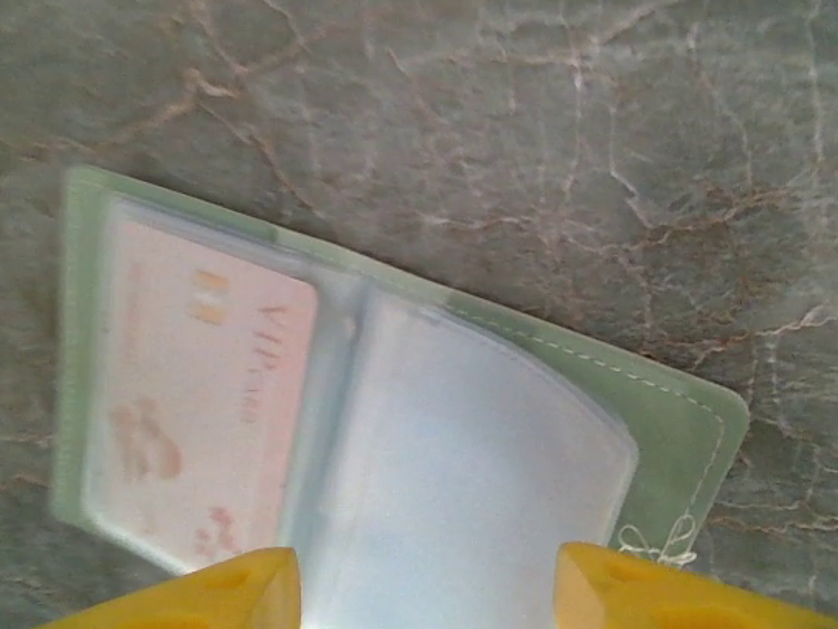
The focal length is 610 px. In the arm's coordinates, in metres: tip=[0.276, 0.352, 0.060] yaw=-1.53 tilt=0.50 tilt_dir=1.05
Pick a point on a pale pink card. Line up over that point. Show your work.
Pale pink card: at (199, 403)
Spot straight below the gripper: (492, 489)
Error right in the picture ≈ -0.073 m
Error up in the picture ≈ 0.010 m
Picture right, in the arm's axes = (cos(yaw), sin(yaw)) = (cos(-1.53), sin(-1.53)) = (0.041, -0.999)
Picture up, in the arm's axes = (-sin(yaw), cos(yaw)) = (0.999, 0.041)
Move = error right · picture right + error up · picture up = -0.073 · (0.041, -0.999) + 0.010 · (0.999, 0.041) = (0.007, 0.073) m
Goal = tip + move = (0.276, 0.352) + (0.007, 0.073) = (0.283, 0.425) m
Distance to move = √(0.007² + 0.073²) = 0.073 m
Lined up before moving (within 0.02 m)? 0.073 ≥ 0.02, so no
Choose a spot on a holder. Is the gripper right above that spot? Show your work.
Holder: at (682, 407)
Spot straight below the gripper: (492, 489)
Error right in the picture ≈ 0.034 m
Error up in the picture ≈ 0.020 m
Picture right, in the arm's axes = (cos(yaw), sin(yaw)) = (cos(-1.53), sin(-1.53)) = (0.041, -0.999)
Picture up, in the arm's axes = (-sin(yaw), cos(yaw)) = (0.999, 0.041)
Move = error right · picture right + error up · picture up = 0.034 · (0.041, -0.999) + 0.020 · (0.999, 0.041) = (0.021, -0.033) m
Goal = tip + move = (0.276, 0.352) + (0.021, -0.033) = (0.297, 0.319) m
Distance to move = √(0.021² + (-0.033)²) = 0.039 m
Lined up (within 0.02 m)? 0.039 ≥ 0.02, so no
